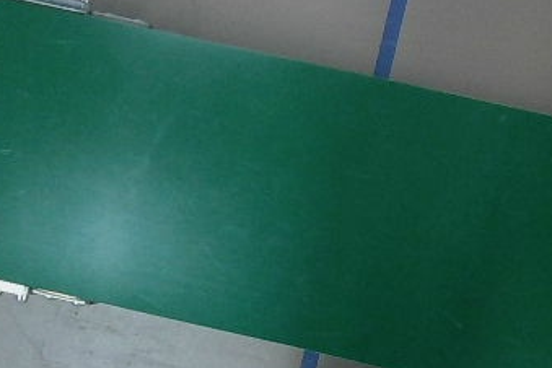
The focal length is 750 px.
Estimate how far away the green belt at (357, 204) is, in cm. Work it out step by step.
Physical span ~ 14.7 cm
Opposite edges: (326, 352), (385, 79)
Apparent span = sqrt((385 - 326)**2 + (352 - 79)**2) = 279 px
Depth = focal length * physical span / apparent span = 750 * 14.7 / 279 = 39.5 cm
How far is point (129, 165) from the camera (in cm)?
40.5
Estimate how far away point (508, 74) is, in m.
0.462
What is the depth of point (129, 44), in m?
0.401
